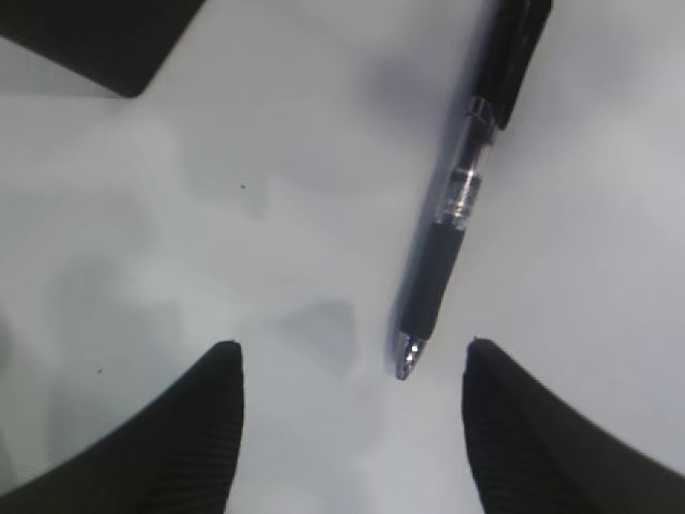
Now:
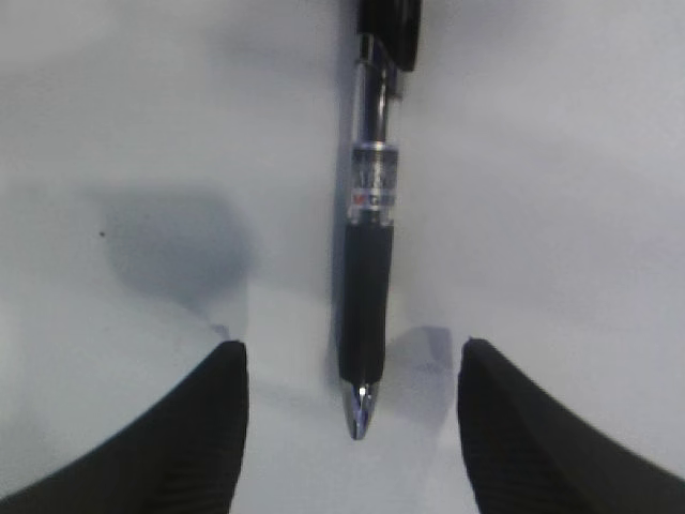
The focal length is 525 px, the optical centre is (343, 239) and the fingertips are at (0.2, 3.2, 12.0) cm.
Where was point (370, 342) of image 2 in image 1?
[429, 308]
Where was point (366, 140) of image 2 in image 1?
[462, 167]
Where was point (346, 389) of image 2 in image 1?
[402, 338]
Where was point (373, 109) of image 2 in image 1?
[472, 147]
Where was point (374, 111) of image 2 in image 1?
[472, 149]
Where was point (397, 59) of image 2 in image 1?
[497, 118]
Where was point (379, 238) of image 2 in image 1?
[453, 236]
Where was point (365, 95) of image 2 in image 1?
[469, 136]
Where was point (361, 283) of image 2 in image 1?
[433, 264]
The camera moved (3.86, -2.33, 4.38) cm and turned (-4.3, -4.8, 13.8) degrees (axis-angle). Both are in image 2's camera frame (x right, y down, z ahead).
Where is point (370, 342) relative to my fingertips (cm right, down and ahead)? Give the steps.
In image 1: (429, 308)
Lens distortion: small
Without the rotation = (429, 308) rotated by (4.3, 4.8, -13.8) degrees = (483, 241)
Parallax in x = 483 - 370 = 113 px
Pixels from centre = 483 - 343 = 140 px
Depth = (focal length · move right - pixels from centre · move ahead) / parallax = (525 · 3.86 - 140 · 4.38) / 113 = (2026.5 - 613.2) / 113 = 1413.3 / 113 = 12.5 cm
Right of the camera = (x - centre x) · depth / focal length = (370 - 343) · 12.5 / 525 = 0.6 cm
Down from the camera = (y - centre y) · depth / focal length = (342 - 239) · 12.5 / 525 = 2.5 cm
Offset = (right, down, depth) - fingertips = (0.6, 2.5, 12.5) - (0.2, 3.2, 12.0) = (0.4, -0.7, 0.5) cm
Would closing now pinch that exact spot? maybe
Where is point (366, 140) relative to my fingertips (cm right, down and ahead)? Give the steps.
In image 1: (462, 167)
Lens distortion: small
Without the rotation = (462, 167) rotated by (4.3, 4.8, -13.8) degrees = (485, 92)
Parallax in x = 485 - 366 = 119 px
Pixels from centre = 485 - 343 = 142 px
Depth = (focal length · move right - pixels from centre · move ahead) / parallax = (525 · 3.86 - 142 · 4.38) / 119 = (2026.5 - 621.96) / 119 = 1404.54 / 119 = 11.8 cm
Right of the camera = (x - centre x) · depth / focal length = (366 - 343) · 11.8 / 525 = 0.5 cm
Down from the camera = (y - centre y) · depth / focal length = (140 - 239) · 11.8 / 525 = -2.2 cm
Offset = (right, down, depth) - fingertips = (0.5, -2.2, 11.8) - (0.2, 3.2, 12.0) = (0.3, -5.4, -0.2) cm
Would closing now pinch that exact spot? no
